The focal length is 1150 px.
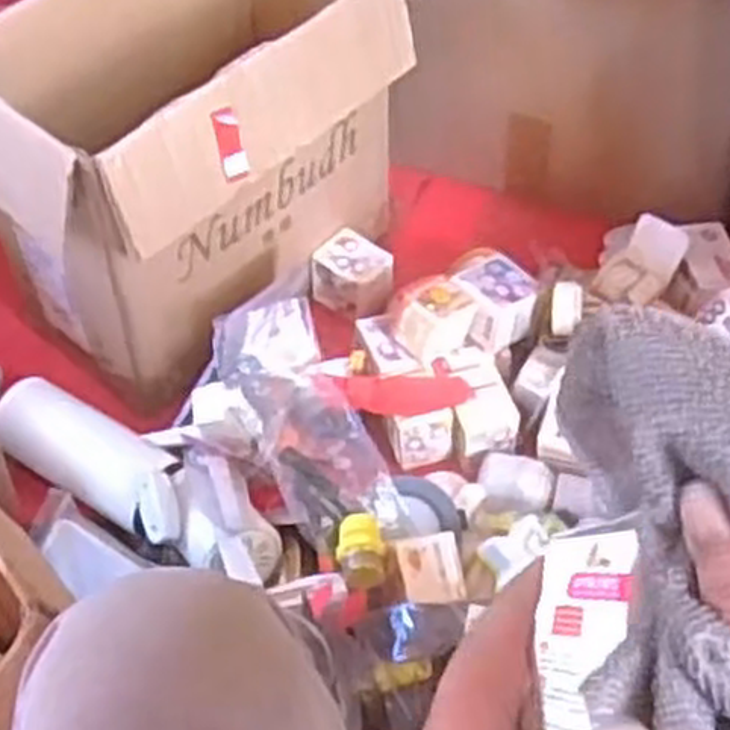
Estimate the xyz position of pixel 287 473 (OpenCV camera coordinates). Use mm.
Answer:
(-64, 88, 933)

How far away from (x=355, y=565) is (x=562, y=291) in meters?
0.342

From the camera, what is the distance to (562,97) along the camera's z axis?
3.927 ft

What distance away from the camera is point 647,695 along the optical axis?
252 millimetres

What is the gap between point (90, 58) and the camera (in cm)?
108.9

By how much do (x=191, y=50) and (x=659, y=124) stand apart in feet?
1.565

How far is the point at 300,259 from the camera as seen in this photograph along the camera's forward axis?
115.4cm

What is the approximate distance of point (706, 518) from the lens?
0.256 meters

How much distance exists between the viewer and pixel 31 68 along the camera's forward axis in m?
1.035

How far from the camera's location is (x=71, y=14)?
1.061m

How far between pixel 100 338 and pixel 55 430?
9.5 centimetres

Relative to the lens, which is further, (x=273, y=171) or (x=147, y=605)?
(x=273, y=171)

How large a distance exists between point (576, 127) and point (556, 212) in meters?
0.110

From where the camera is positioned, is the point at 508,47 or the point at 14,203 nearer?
the point at 14,203

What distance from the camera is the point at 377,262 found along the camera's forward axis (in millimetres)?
1179

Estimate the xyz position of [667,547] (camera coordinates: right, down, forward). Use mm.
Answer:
(69, 42, 264)

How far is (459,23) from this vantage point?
45.78 inches

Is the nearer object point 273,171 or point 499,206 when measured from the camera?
point 273,171

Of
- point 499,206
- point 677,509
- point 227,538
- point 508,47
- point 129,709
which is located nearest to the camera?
point 677,509

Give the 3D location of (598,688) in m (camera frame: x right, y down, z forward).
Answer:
(0.052, 0.072, 0.254)

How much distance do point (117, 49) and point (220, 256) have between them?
0.238 metres

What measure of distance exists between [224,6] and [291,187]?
24.1 centimetres

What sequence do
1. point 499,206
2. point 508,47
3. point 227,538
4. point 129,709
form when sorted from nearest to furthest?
1. point 129,709
2. point 227,538
3. point 508,47
4. point 499,206
